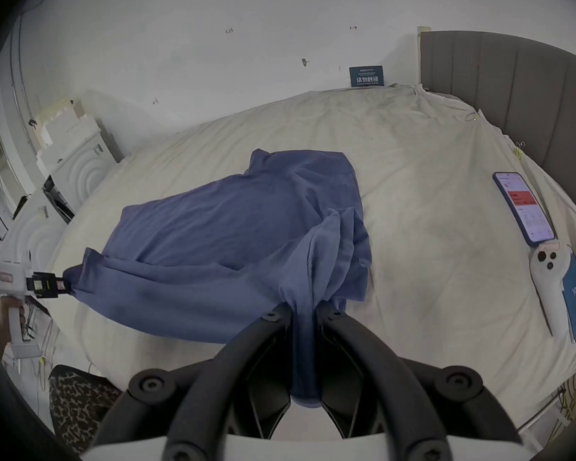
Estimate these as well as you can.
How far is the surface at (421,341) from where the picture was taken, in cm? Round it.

16

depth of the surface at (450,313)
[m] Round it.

0.16

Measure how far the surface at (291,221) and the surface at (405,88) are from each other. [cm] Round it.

84

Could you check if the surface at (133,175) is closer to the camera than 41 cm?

No

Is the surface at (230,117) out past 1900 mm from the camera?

No

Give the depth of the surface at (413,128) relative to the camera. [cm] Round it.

38

